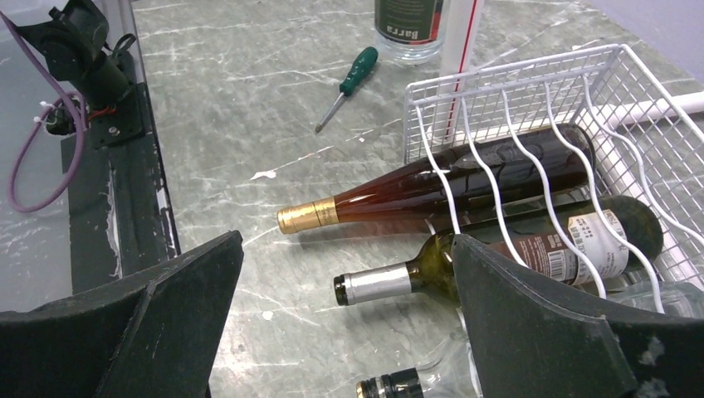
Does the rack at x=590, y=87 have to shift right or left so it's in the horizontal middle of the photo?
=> left
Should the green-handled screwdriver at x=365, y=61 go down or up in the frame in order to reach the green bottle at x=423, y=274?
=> down
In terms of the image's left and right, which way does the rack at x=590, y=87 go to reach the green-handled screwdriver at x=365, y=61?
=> left
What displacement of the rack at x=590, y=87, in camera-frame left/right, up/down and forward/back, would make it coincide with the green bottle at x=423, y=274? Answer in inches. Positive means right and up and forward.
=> [-6.7, -7.0, -1.1]
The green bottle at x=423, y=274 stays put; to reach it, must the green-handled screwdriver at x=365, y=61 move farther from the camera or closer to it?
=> closer
